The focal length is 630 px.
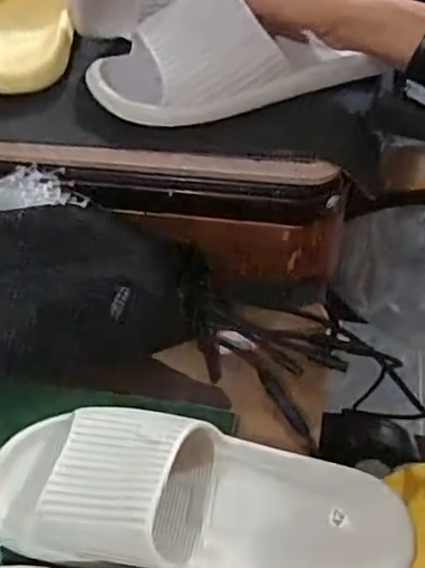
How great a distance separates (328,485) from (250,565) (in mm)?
76

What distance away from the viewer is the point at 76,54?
615 millimetres

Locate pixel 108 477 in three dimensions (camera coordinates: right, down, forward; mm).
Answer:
(-65, 122, 389)

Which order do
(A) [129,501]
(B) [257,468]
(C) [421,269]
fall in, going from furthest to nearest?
1. (C) [421,269]
2. (B) [257,468]
3. (A) [129,501]

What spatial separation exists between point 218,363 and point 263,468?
0.107 m

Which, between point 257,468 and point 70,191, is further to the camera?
point 70,191

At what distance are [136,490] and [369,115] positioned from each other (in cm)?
37.4

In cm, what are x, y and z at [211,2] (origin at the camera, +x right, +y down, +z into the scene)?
(-0.1, -22.3, 52.1)

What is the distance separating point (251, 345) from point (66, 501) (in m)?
0.200

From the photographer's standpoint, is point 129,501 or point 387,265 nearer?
point 129,501

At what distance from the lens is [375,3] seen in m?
0.483

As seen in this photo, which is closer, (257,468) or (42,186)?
(257,468)

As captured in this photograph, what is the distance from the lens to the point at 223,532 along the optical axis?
1.293 ft

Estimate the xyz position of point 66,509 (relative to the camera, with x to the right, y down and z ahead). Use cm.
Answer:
(-9.0, 13.9, 38.0)

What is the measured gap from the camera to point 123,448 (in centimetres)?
39.8

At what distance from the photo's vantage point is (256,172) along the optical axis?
0.494 metres

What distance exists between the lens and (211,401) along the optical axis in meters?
0.483

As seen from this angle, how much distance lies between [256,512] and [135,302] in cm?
20.0

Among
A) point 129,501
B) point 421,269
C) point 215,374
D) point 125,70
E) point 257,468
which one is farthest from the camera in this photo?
point 421,269

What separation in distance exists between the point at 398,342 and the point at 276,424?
0.366m

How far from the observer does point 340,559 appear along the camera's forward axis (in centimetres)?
38.6

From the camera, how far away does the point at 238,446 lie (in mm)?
428

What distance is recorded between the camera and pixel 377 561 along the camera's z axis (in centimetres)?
38.5
